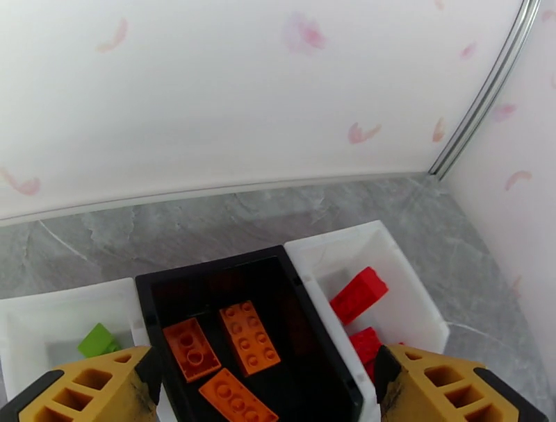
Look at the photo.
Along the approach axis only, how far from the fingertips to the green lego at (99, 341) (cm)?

About 6.1 cm.

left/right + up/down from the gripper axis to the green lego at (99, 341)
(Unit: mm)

Left: 136 mm, then down: 85 mm.

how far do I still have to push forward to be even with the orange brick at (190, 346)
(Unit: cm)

About 8.4 cm.

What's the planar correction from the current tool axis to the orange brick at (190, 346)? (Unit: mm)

Left: 67 mm, then down: 104 mm.

